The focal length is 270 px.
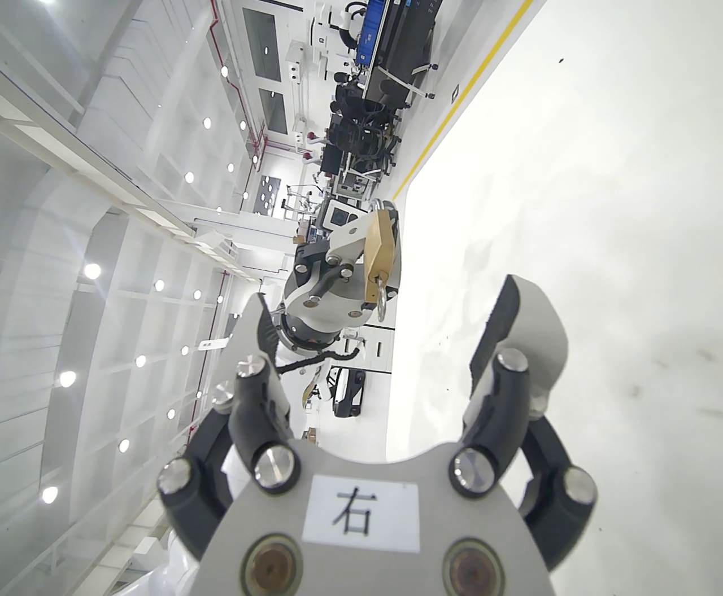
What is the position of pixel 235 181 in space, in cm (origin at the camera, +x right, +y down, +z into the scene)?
(-305.1, -240.0, 609.2)

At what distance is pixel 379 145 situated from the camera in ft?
14.91

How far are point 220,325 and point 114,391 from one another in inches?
106.14

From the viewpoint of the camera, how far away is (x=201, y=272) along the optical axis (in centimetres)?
576.4

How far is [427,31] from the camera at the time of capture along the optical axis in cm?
242.1

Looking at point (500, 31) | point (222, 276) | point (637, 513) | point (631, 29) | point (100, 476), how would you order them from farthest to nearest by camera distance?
1. point (222, 276)
2. point (100, 476)
3. point (500, 31)
4. point (631, 29)
5. point (637, 513)

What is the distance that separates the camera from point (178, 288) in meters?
5.11

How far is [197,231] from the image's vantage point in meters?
4.84

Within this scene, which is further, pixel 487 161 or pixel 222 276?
pixel 222 276

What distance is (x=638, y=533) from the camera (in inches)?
4.99

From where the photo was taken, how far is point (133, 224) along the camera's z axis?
384.2 cm

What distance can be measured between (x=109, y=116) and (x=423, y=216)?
468.4 cm

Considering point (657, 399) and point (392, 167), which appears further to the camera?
point (392, 167)

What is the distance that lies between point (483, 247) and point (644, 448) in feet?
0.72

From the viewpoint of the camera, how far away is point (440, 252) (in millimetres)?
415

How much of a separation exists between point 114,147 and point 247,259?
343.1cm

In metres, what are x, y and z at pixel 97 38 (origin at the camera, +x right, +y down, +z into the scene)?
(-3.216, -2.923, 2.701)
